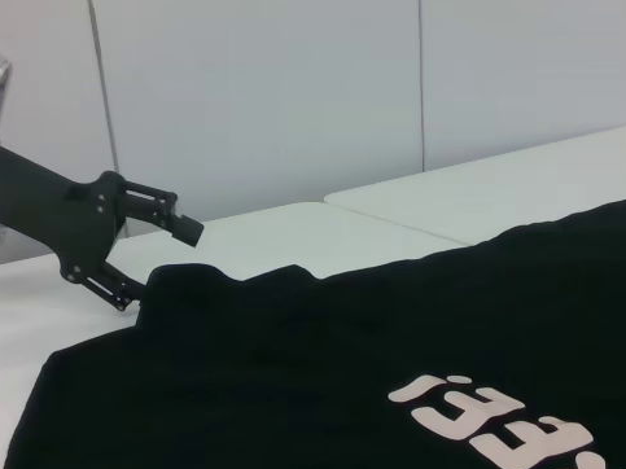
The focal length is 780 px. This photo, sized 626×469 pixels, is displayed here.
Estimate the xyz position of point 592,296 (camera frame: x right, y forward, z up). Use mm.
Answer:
(191, 544, -42)

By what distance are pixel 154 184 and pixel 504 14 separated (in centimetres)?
49.9

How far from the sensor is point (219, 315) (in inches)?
21.43

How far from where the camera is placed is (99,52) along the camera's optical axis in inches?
31.67

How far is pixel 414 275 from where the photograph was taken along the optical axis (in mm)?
606

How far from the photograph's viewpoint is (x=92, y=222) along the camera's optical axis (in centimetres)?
55.4

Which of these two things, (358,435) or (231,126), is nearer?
(358,435)

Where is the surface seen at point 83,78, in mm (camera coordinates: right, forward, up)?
(-234, 804, 159)

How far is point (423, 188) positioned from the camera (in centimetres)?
91.0

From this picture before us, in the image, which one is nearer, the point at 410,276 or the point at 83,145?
the point at 410,276

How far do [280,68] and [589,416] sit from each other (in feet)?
1.985

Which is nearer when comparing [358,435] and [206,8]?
[358,435]

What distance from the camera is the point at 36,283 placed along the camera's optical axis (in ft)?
2.254

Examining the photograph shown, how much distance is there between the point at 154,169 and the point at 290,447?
21.08 inches

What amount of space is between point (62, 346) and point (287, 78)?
1.524 feet

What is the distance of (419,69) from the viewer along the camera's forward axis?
3.220 feet

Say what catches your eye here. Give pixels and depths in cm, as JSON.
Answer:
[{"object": "panelled wall", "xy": [263, 65], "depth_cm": 88.7}]

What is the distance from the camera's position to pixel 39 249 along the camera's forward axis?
2.674ft
